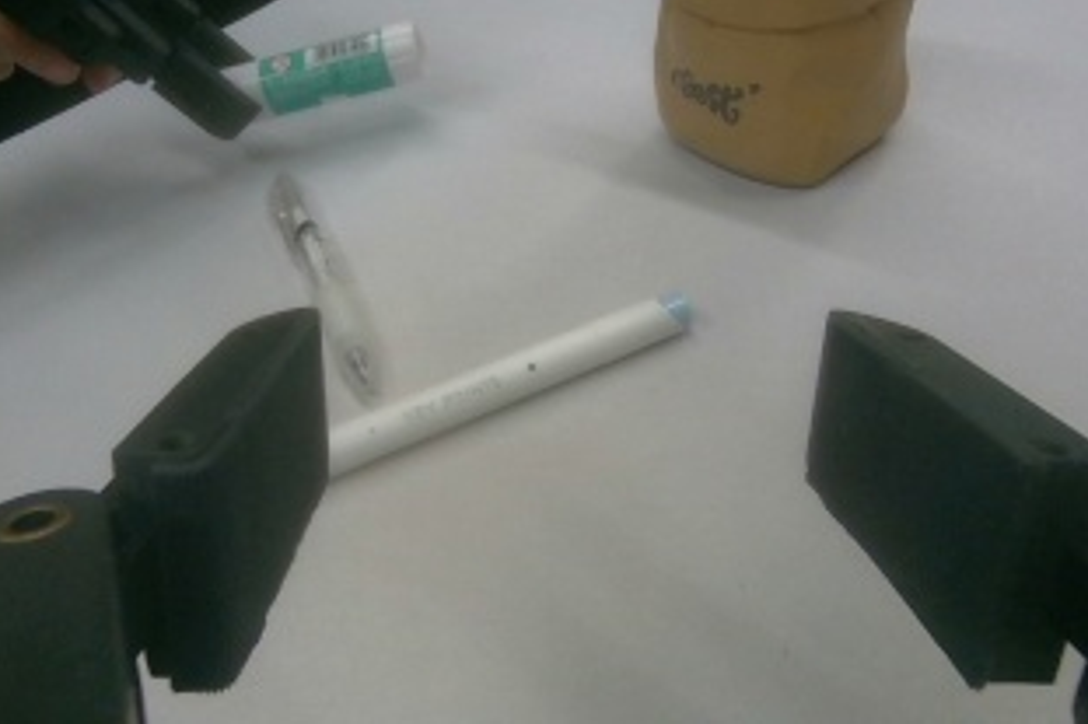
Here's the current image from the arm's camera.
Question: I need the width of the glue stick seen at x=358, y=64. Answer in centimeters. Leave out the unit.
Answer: 2.5

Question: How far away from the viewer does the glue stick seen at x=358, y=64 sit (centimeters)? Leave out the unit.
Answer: 32.4

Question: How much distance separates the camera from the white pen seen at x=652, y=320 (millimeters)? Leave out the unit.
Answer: 217

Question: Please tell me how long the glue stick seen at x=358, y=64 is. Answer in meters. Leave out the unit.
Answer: 0.080

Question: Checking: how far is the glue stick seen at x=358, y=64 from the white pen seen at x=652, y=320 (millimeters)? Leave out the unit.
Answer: 184

